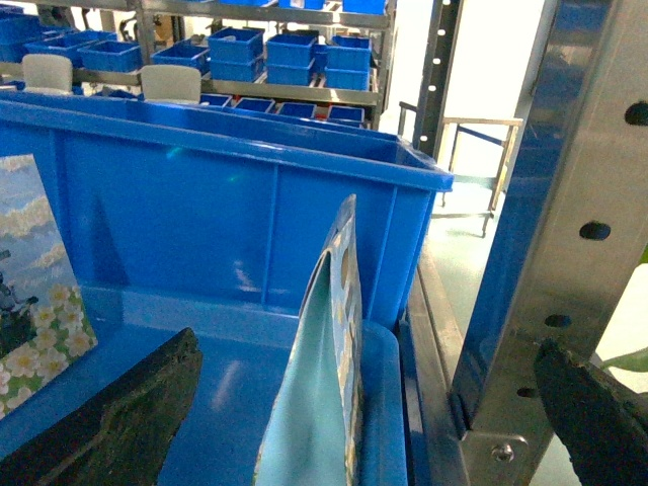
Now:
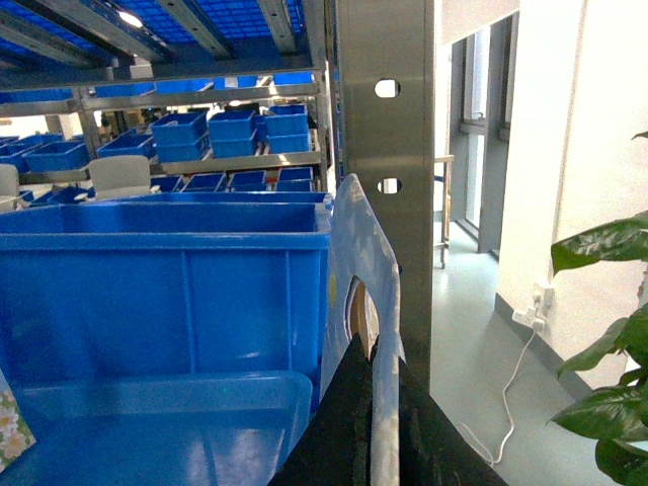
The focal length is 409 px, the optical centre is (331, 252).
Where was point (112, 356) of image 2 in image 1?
[178, 269]
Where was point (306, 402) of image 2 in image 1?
[391, 359]
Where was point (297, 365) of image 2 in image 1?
[375, 314]
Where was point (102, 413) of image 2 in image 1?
[162, 327]
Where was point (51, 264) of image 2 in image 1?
[126, 156]
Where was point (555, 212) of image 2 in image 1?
hidden
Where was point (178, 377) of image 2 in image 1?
[246, 303]
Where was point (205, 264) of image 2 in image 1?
[297, 185]
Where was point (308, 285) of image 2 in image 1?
[408, 228]
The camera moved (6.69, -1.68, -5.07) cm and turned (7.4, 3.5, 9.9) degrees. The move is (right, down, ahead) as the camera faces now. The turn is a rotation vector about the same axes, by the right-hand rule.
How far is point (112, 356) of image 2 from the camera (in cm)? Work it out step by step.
Match in image 1: (178, 269)
Lens distortion: small
Corrected for the turn = (178, 269) rotated by (-7.4, -3.5, -9.9) degrees = (156, 353)
Shift in x = 156 - 112 = 44 px
Pixels from centre = 156 - 331 = -175 px
Depth = (focal length · move right - pixels from centre · move ahead) / shift = (409 · 6.69 - (-175) · (-5.07)) / 44 = (2736.21 - 887.25) / 44 = 1848.96 / 44 = 42.0 cm
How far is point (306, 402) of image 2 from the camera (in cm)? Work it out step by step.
Match in image 1: (391, 359)
Lens distortion: small
Corrected for the turn = (391, 359) rotated by (-7.4, -3.5, -9.9) degrees = (390, 406)
Shift in x = 390 - 306 = 84 px
Pixels from centre = 390 - 331 = 59 px
Depth = (focal length · move right - pixels from centre · move ahead) / shift = (409 · 6.69 - 59 · (-5.07)) / 84 = (2736.21 - (-299.13)) / 84 = 3035.34 / 84 = 36.1 cm
